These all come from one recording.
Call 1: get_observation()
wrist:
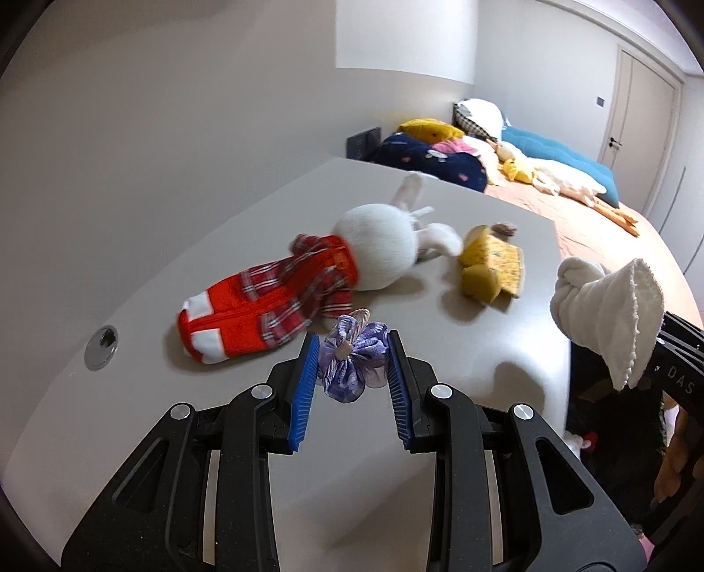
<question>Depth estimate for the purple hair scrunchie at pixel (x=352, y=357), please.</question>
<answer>Looks like 0.110 metres.</answer>
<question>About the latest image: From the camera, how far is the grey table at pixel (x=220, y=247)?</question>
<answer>The grey table at pixel (x=220, y=247) sits about 0.342 metres away.</answer>
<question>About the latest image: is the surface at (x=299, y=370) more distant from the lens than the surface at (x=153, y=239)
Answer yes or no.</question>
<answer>No</answer>
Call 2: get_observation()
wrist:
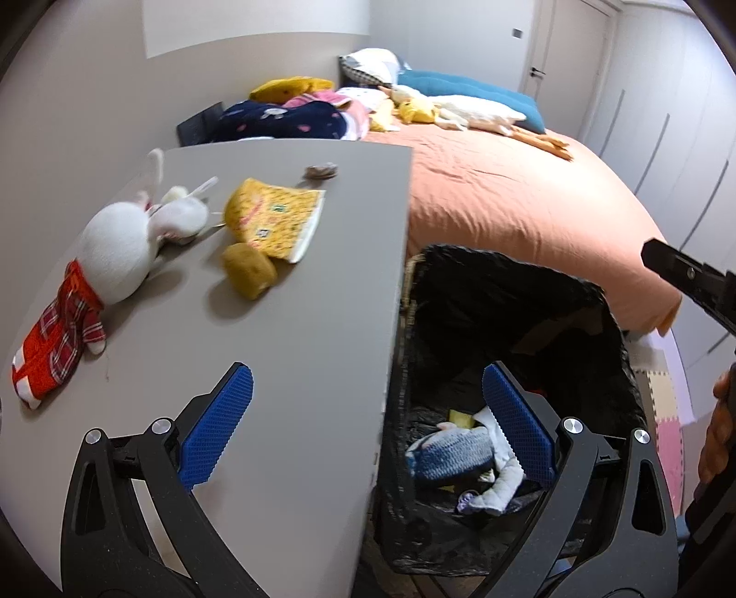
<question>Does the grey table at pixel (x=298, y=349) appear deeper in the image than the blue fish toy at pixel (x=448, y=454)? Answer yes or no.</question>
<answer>No</answer>
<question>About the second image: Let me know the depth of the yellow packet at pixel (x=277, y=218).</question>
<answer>That's 0.236 metres.</answer>
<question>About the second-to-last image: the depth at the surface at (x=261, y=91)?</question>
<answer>Roughly 0.328 metres.</answer>
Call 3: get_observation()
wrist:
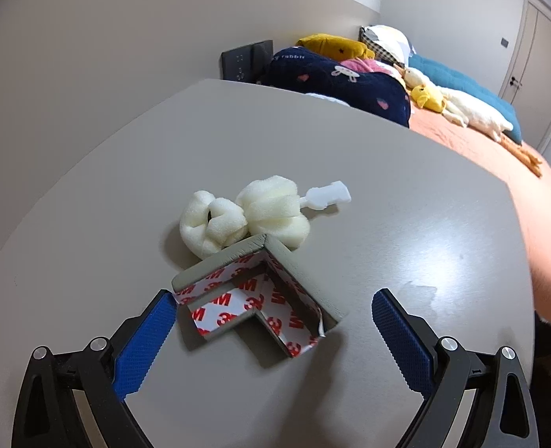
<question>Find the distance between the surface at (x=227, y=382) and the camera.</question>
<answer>0.100 metres.</answer>
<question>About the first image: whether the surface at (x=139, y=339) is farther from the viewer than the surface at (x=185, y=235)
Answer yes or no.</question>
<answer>No</answer>
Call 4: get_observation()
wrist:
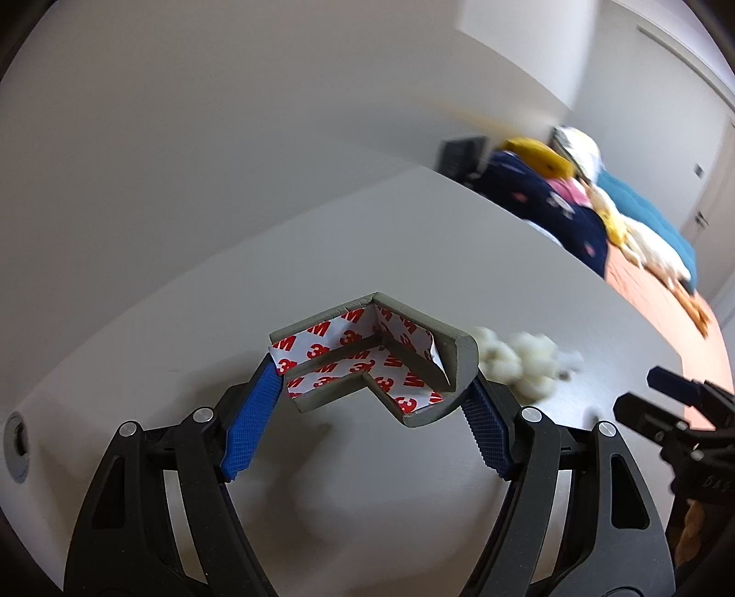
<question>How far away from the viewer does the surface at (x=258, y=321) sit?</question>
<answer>That's 0.182 metres.</answer>
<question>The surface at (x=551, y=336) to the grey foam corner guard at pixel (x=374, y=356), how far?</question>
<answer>I get 0.181 metres.</answer>
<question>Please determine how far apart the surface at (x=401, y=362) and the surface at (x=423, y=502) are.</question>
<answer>0.088 metres or so.</answer>
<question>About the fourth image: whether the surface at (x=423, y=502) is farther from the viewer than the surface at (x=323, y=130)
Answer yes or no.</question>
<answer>No</answer>
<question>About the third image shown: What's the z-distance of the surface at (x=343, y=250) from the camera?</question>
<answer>Depth: 0.150 metres.</answer>
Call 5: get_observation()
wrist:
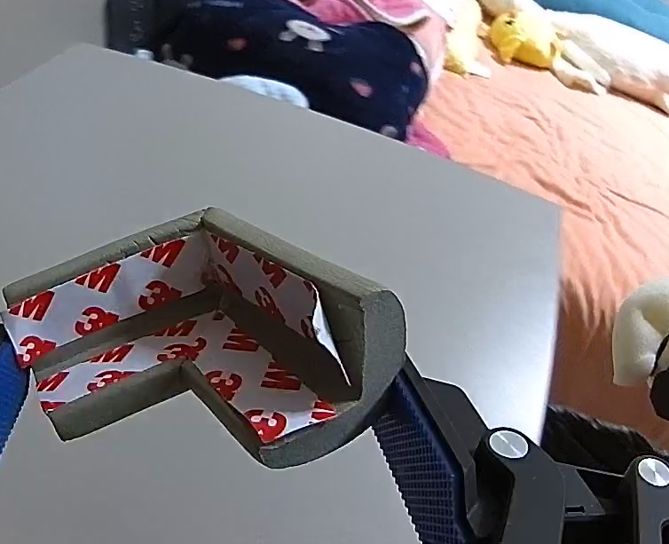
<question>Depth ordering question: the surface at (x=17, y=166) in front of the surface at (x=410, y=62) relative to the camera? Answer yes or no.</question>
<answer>Yes</answer>
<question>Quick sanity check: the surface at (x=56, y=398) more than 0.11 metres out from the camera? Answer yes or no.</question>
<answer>No</answer>
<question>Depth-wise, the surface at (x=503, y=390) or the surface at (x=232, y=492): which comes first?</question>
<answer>It's the surface at (x=232, y=492).</answer>
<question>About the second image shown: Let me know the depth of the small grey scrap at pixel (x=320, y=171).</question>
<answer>About 0.300 metres from the camera.</answer>
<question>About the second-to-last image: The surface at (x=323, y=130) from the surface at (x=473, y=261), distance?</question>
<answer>0.182 metres or so.</answer>
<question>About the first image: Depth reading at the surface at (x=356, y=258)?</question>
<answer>Looks like 0.235 metres.</answer>
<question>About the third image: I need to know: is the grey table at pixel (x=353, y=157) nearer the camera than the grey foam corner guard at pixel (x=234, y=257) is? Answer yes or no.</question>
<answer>No</answer>
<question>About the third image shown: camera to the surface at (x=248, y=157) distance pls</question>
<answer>The depth is 0.206 metres.</answer>
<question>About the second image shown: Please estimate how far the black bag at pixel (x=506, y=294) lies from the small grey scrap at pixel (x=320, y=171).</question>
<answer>Close to 0.301 metres.</answer>
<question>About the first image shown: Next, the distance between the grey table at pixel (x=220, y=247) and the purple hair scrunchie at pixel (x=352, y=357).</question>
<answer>About 0.306 metres, straight-line.</answer>
